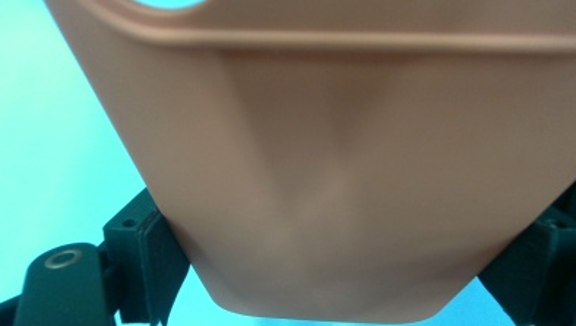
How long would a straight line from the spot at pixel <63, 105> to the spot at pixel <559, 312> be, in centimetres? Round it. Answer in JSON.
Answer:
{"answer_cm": 26}
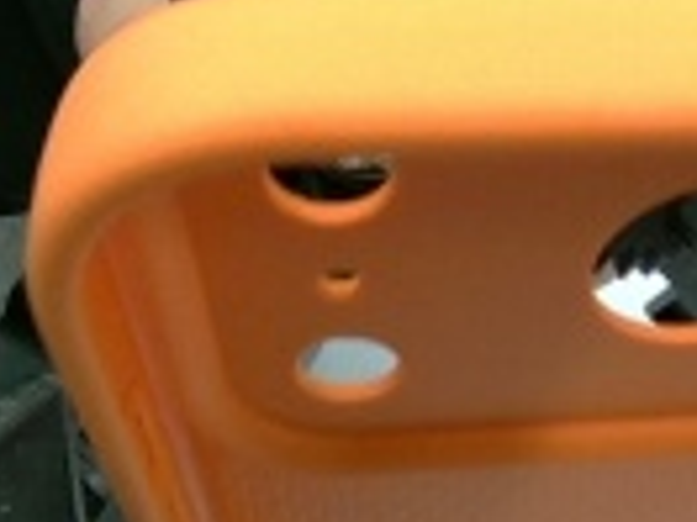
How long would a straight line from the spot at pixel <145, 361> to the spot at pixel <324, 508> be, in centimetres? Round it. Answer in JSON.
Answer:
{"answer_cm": 2}
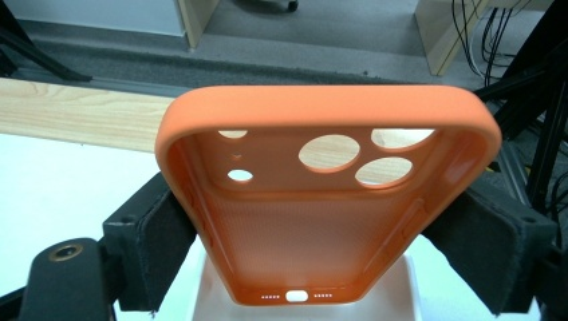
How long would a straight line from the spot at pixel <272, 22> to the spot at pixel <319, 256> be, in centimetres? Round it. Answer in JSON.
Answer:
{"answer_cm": 166}
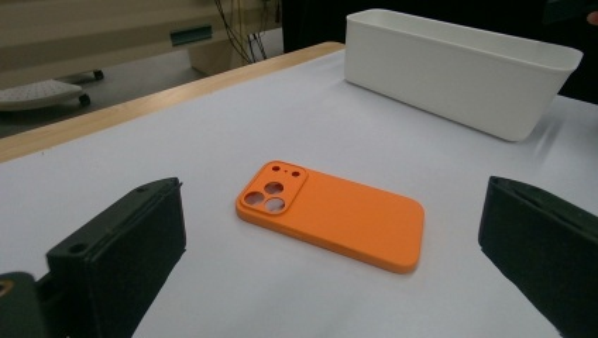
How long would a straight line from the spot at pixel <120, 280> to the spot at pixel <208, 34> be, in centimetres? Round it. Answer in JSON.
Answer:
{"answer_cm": 165}
